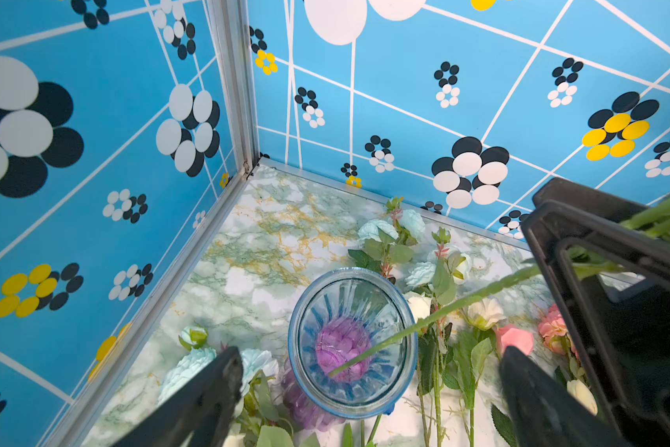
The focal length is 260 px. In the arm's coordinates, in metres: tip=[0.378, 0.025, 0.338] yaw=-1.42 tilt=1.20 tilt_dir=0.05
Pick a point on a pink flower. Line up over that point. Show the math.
Pink flower: pixel (511, 337)
Spot straight below the gripper: (323, 403)
Offset right in the image ~ 0.318 m
Offset up in the image ~ 0.113 m
Image right, in the arm's axes = (cos(yaw), sin(yaw)) = (cos(-1.42), sin(-1.42)) = (0.150, -0.989)
Image up, in the arm's axes = (-sin(yaw), cos(yaw)) = (0.989, 0.150)
Move = offset right * image right + offset up * image up = 0.318 * (0.150, -0.989) + 0.113 * (0.989, 0.150) = (0.159, -0.298) m
Target = tip + move = (0.378, 0.025) + (0.159, -0.298) = (0.537, -0.273) m
Distance to move = sqrt(0.159**2 + (-0.298)**2) = 0.338 m
Lined up before moving (within 0.02 m)? 0.338 >= 0.02, so no
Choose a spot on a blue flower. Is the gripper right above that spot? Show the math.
Blue flower: pixel (370, 230)
Spot straight below the gripper: (323, 403)
Offset right in the image ~ 0.080 m
Offset up in the image ~ 0.265 m
Image right, in the arm's axes = (cos(yaw), sin(yaw)) = (cos(-1.42), sin(-1.42)) = (0.150, -0.989)
Image up, in the arm's axes = (-sin(yaw), cos(yaw)) = (0.989, 0.150)
Move = offset right * image right + offset up * image up = 0.080 * (0.150, -0.989) + 0.265 * (0.989, 0.150) = (0.274, -0.039) m
Target = tip + move = (0.378, 0.025) + (0.274, -0.039) = (0.652, -0.014) m
Distance to move = sqrt(0.274**2 + (-0.039)**2) = 0.277 m
Lined up (within 0.02 m)? 0.277 >= 0.02, so no
